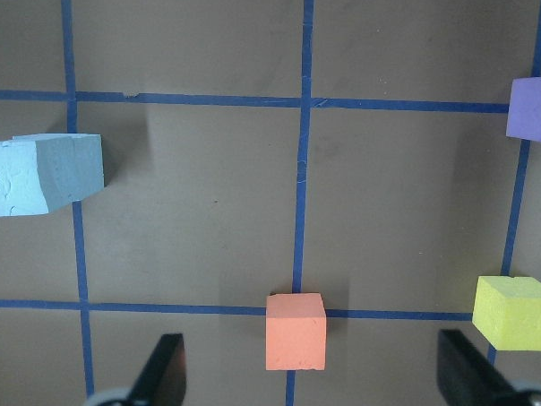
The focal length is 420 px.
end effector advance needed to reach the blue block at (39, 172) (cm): 17.8
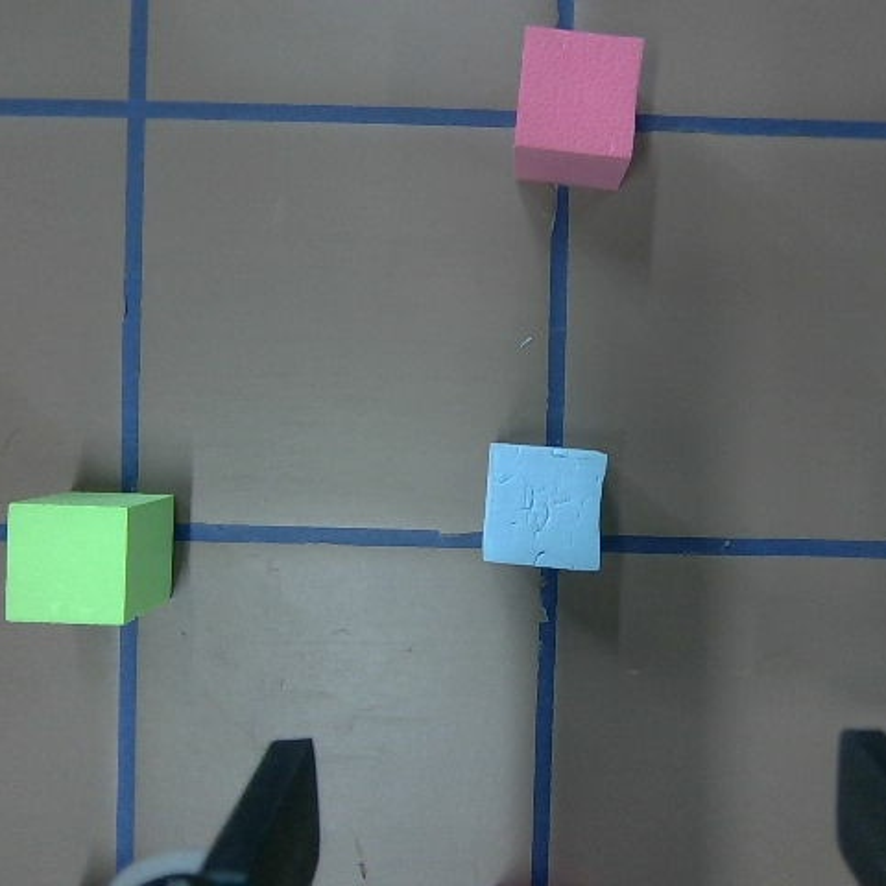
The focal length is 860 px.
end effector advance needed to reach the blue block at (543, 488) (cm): 27.0
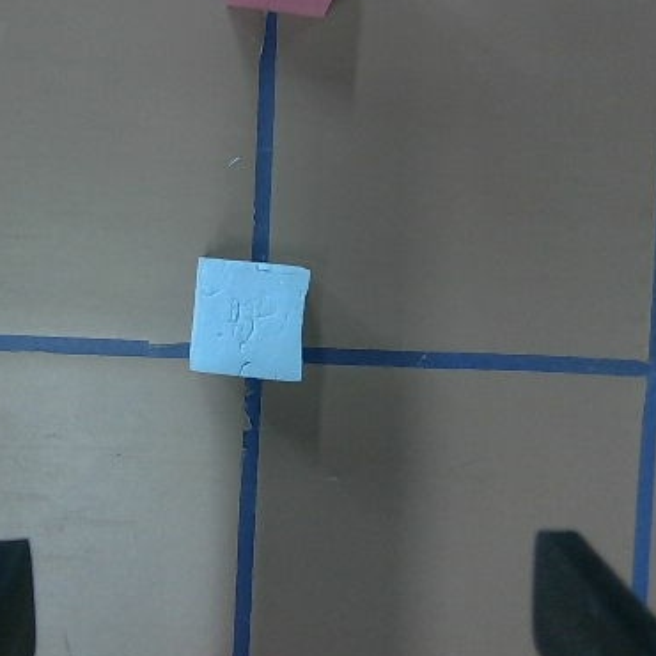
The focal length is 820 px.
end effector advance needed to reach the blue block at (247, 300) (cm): 27.1
